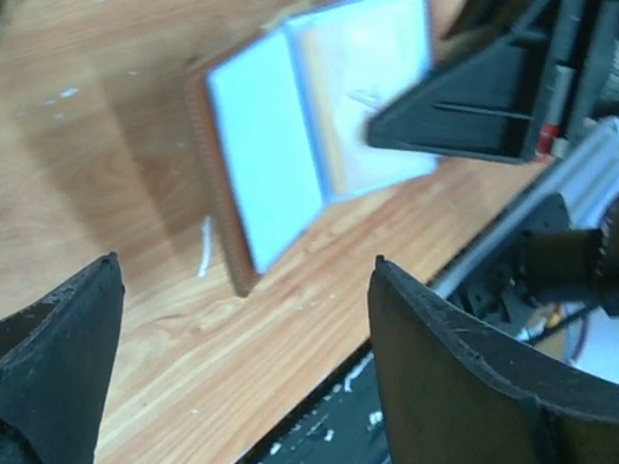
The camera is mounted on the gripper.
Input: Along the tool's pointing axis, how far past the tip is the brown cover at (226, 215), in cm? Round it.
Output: 7 cm
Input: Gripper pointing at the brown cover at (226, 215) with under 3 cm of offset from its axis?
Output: no
